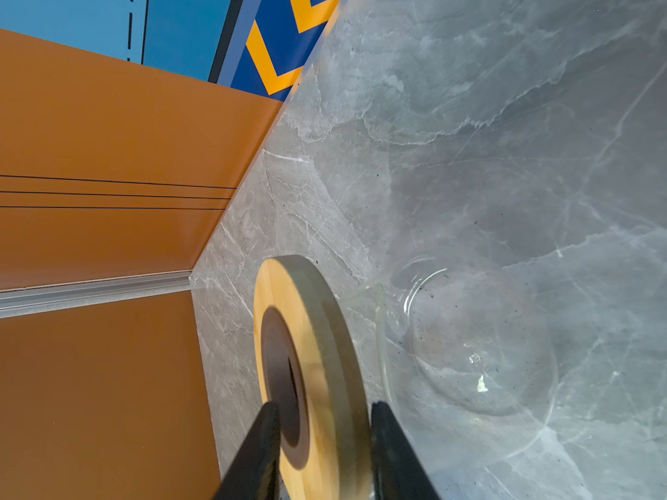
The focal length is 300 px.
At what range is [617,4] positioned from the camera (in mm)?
133

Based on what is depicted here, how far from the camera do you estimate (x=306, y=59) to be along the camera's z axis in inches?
13.85

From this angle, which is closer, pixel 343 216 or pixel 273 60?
pixel 343 216

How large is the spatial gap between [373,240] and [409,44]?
0.457ft

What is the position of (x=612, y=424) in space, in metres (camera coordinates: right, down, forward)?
(0.131, 0.077, 0.145)

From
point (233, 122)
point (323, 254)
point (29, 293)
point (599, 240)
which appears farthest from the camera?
point (29, 293)

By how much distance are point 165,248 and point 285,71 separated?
0.49 meters

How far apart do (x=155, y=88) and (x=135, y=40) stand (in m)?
0.05

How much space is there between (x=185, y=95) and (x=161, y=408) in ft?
2.18

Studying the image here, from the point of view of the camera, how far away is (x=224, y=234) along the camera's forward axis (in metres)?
0.56

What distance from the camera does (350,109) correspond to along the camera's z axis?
0.27 meters

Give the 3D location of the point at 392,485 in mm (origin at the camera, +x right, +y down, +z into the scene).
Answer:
(13, 47, 66)

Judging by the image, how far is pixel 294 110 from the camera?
1.121 feet

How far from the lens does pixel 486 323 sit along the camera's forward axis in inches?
7.40

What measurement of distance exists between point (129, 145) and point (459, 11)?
0.40m

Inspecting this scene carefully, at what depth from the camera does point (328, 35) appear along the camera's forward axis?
0.944 feet

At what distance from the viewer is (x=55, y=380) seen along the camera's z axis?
63.5 centimetres

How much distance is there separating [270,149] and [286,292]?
1.062ft

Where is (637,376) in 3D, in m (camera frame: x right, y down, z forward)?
(0.135, 0.052, 0.137)

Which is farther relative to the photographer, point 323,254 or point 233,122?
point 233,122

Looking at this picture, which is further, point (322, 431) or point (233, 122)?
point (233, 122)

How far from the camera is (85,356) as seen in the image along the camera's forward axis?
26.47 inches

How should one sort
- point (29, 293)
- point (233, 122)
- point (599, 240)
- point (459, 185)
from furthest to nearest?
point (29, 293), point (233, 122), point (459, 185), point (599, 240)
